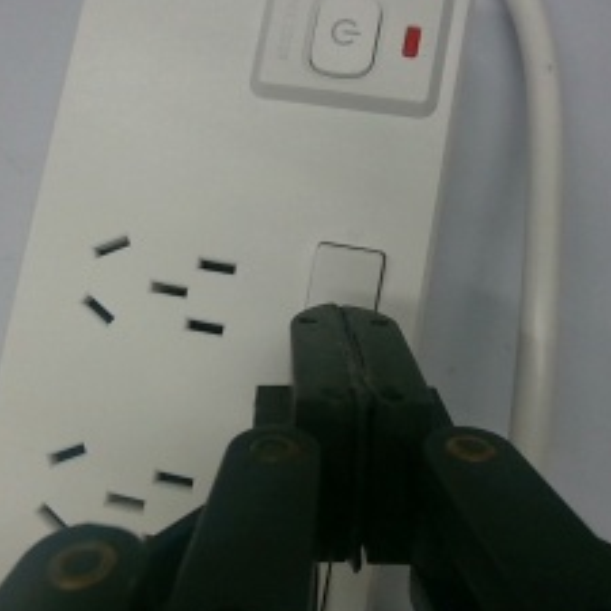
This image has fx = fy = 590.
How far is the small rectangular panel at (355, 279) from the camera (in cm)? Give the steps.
Actual span ≈ 1.5 cm
Endpoints: (310, 272), (382, 284)
Span in pixels = √((382 − 310)² + (284 − 272)²) = 73 px
Depth = focal length × actual span / span in pixels = 590 × 1.5 / 73 = 12.1 cm
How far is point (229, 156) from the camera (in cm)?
12.3
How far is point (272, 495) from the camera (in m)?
0.063
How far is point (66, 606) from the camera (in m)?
0.052
